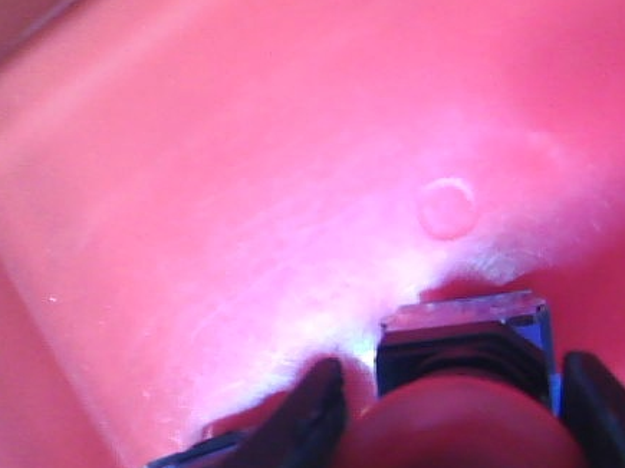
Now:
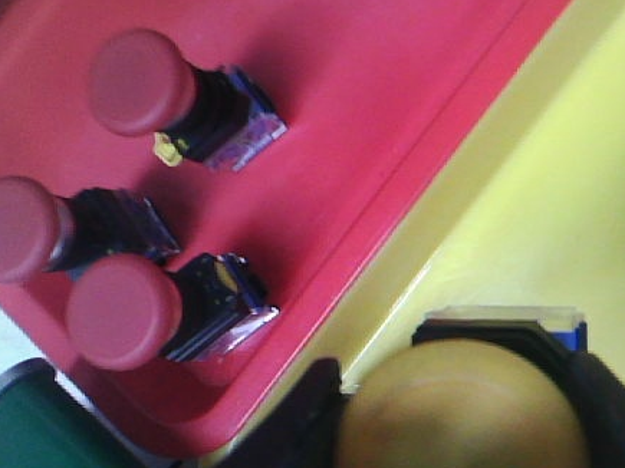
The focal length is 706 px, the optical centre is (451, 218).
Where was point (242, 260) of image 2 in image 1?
out of view
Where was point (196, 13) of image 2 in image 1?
[440, 126]
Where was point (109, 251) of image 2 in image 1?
out of view
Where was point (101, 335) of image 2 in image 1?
out of view
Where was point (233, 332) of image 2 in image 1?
out of view
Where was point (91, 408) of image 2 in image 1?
out of view
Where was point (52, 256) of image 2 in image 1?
out of view
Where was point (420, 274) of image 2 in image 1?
out of view
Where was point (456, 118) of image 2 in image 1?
out of view
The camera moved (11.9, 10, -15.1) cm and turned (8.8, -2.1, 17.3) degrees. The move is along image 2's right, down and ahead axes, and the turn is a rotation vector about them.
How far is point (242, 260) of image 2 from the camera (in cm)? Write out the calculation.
Same point in image 1: out of view, so can't triangulate
Depth by eye ~ 30.6 cm
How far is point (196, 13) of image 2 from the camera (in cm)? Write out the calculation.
Same point in image 1: (440, 126)
Lens distortion: small
With the camera's turn undone = (440, 126) rotated by (-8.8, 2.1, -17.3) degrees = (455, 237)
Parallax in x = 455 - 196 = 259 px
Pixels from centre = 455 - 451 = 4 px
Depth = (focal length * move right - pixels from centre * move ahead) / parallax = (706 * 11.9 - 4 * (-15.1)) / 259 = (8401.4 - (-60.4)) / 259 = 8461.8 / 259 = 32.7 cm
